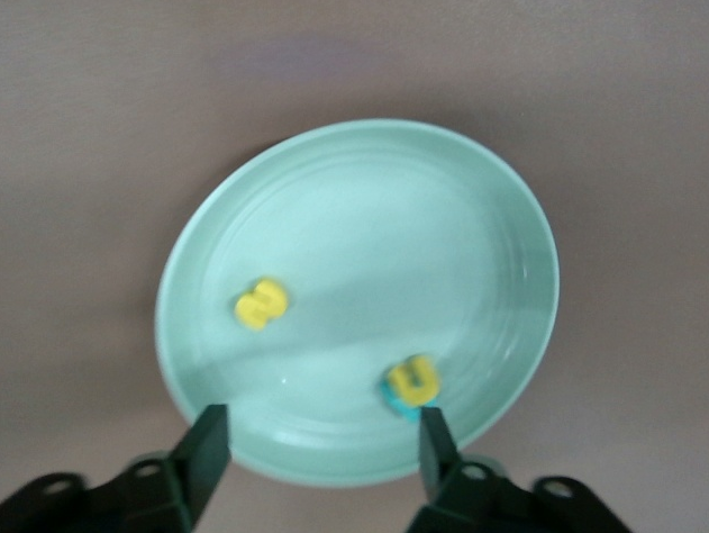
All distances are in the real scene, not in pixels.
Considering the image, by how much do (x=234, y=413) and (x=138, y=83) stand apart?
16.5 cm

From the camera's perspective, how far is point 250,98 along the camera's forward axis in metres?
0.19

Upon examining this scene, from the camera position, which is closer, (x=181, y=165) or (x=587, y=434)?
(x=181, y=165)

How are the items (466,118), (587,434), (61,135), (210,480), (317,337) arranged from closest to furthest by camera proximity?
1. (210,480)
2. (61,135)
3. (466,118)
4. (317,337)
5. (587,434)

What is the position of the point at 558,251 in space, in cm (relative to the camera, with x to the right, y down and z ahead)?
(11.8, -0.9, 24.9)

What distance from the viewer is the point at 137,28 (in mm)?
174

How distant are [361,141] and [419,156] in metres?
0.03

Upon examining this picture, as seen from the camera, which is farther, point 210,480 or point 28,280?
point 28,280

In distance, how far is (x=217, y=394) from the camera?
0.22 meters

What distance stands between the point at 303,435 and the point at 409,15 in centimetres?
22.3

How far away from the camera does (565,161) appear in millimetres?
229

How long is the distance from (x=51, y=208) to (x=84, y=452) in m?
0.14

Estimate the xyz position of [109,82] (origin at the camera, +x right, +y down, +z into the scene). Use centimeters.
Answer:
(-10.1, -7.6, 17.9)

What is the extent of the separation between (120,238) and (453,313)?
17.4 cm

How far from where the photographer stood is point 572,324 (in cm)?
27.1

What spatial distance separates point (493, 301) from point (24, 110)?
237 mm

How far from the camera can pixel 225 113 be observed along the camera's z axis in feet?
0.62

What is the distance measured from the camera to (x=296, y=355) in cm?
23.3

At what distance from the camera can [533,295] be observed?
0.23 meters

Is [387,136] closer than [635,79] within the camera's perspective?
Yes

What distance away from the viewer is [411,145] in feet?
0.64

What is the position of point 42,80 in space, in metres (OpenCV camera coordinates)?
(-0.126, -0.075, 0.174)

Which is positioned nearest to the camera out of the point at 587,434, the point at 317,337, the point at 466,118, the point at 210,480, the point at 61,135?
the point at 210,480
